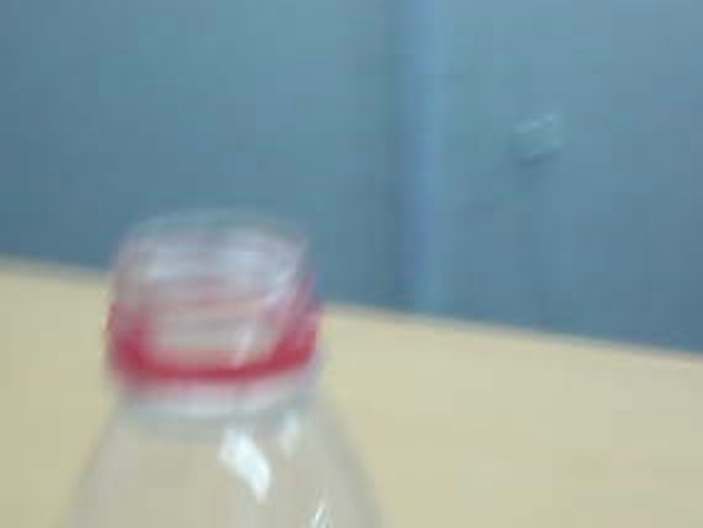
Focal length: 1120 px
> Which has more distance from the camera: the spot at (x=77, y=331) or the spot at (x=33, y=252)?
The spot at (x=33, y=252).
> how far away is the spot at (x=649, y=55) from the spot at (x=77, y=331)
4.1 feet.
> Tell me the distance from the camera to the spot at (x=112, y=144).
6.8 feet.
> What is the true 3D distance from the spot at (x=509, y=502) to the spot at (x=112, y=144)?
5.5 feet.
